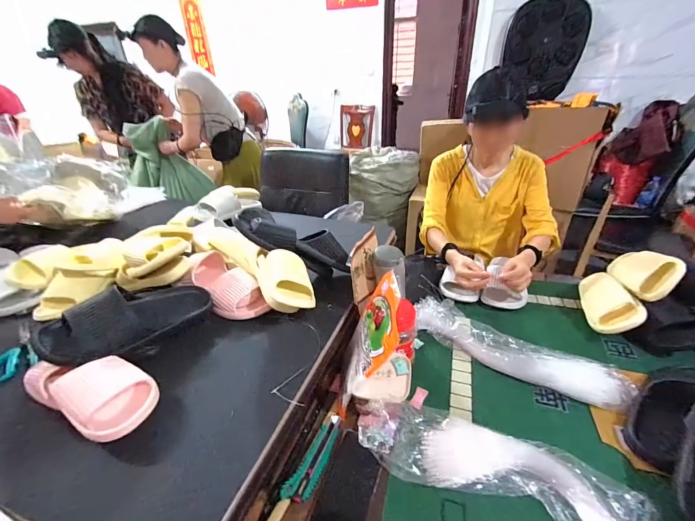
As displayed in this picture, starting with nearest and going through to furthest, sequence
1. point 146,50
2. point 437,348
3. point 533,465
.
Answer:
1. point 533,465
2. point 437,348
3. point 146,50

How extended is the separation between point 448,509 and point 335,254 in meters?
0.501

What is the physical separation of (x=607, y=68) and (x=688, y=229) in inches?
44.84

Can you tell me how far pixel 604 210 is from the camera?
1594mm

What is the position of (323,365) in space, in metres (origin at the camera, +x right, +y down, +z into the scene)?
(-0.044, 0.198, 0.605)

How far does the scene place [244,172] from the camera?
193.0cm

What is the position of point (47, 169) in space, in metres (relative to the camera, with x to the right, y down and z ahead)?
(-1.172, -0.357, 1.255)

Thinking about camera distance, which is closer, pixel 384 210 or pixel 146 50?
pixel 146 50

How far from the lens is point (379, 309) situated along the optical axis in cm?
58.6

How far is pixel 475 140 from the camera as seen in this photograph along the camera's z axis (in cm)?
99.0

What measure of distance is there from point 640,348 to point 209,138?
1999 mm

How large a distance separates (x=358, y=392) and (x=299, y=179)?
1287mm

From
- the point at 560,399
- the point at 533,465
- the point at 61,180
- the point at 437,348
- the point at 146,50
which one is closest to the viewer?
the point at 533,465

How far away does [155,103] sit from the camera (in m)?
2.000

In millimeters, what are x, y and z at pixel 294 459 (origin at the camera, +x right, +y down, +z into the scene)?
(-88, 331, 531)

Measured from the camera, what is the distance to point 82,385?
17.40 inches

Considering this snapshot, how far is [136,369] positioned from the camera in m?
0.501

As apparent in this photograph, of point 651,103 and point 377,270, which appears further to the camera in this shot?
point 651,103

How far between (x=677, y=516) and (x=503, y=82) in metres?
2.481

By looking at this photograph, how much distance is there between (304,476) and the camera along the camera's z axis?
1.604ft

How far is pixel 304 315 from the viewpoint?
0.690 m

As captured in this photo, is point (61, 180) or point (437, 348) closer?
point (437, 348)

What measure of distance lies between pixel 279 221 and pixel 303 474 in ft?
2.588
